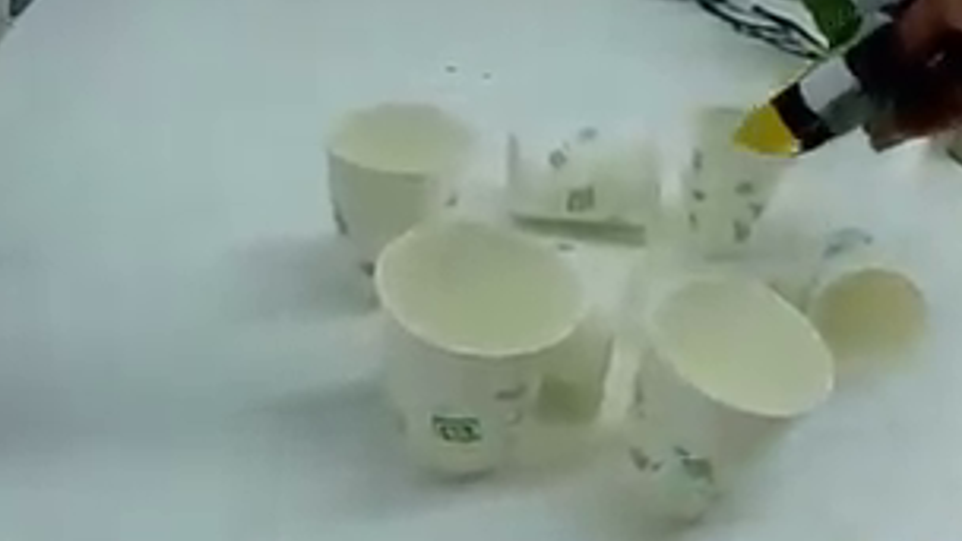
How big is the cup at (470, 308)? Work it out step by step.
Real size ≈ 8.4 cm
Endpoints: (406, 427), (512, 233)
Size in the image = √((512 − 406)² + (427 − 233)²) = 221 px
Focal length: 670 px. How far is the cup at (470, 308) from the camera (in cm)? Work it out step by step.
Depth = focal length × real size / size in the image = 670 × 8.4 / 221 = 25.5 cm
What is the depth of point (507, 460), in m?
0.274
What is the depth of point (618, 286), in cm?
38.8
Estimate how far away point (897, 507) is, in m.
0.288
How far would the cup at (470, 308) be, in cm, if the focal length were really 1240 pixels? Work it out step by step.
Depth = focal length × real size / size in the image = 1240 × 8.4 / 221 = 47.1 cm
